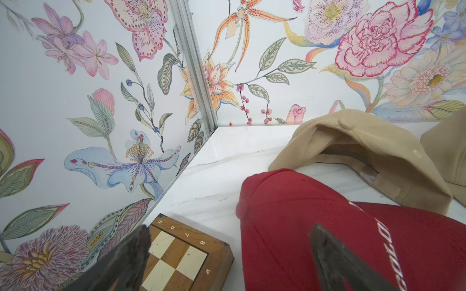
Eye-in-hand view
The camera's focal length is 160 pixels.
- left/right distance from the fingertips to the dark red cap seen at <408, 241>
- right 16.4 cm
- Please say distance from gripper finger tip until the tan cap seen at <398, 172>.
- 22.7 cm
- Is the dark red cap seen at <408, 241> beyond where the jaws end up after a 2 cm advance along their pointing direction?
- yes
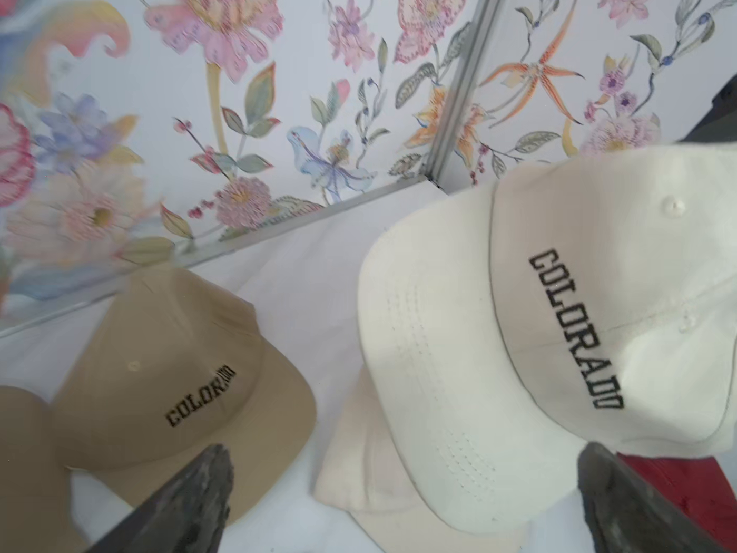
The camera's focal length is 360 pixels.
- left/right distance from the fingertips to the tan cap seen at <177, 382>
- left 19.6 cm
- Is the tan cap seen at <177, 382> beyond where the jaws end up after a 9 cm advance along their pointing direction?
- yes
